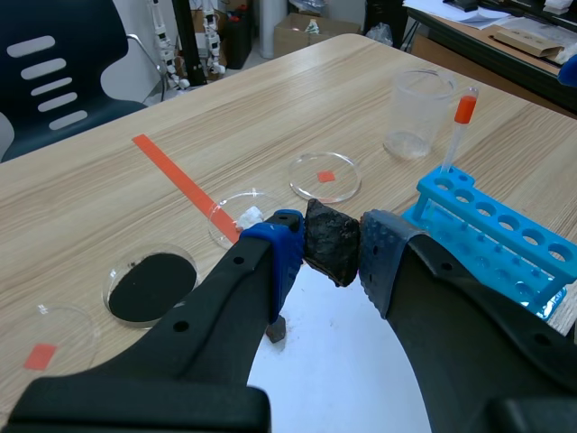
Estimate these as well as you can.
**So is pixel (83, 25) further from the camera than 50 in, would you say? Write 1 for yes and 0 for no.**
0

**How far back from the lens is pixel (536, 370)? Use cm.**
approx. 7 cm

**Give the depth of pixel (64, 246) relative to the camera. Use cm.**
approx. 37 cm

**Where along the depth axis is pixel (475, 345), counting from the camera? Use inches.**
approx. 3 in

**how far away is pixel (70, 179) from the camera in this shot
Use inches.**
approx. 17 in

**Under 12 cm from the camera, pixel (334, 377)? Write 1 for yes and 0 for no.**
0

